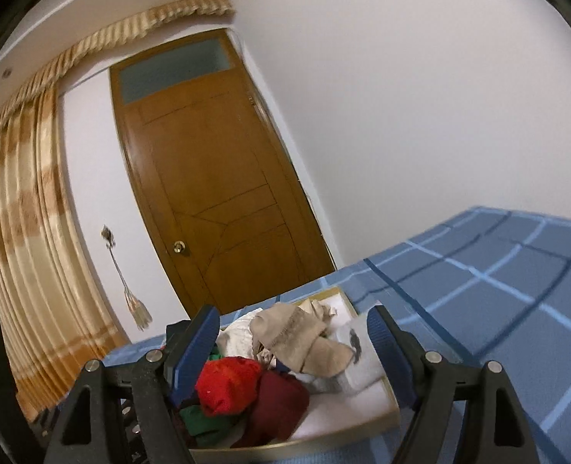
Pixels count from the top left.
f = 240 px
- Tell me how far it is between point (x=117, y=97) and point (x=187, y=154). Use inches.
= 28.1
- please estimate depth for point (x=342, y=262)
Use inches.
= 57.4
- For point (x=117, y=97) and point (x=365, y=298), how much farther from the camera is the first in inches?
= 27.6
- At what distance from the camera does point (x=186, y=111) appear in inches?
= 46.9
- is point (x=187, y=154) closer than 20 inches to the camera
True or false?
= false
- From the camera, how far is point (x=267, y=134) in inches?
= 52.7
